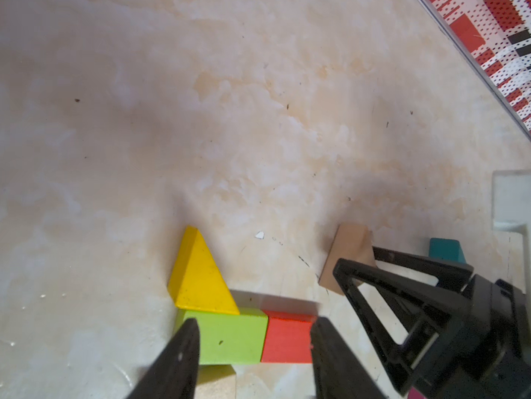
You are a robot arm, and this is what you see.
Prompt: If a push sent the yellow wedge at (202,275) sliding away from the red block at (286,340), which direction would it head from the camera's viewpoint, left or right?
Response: left

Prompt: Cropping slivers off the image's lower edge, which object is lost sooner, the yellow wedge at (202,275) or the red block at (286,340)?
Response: the red block

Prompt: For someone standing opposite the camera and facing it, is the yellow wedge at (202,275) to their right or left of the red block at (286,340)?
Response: right

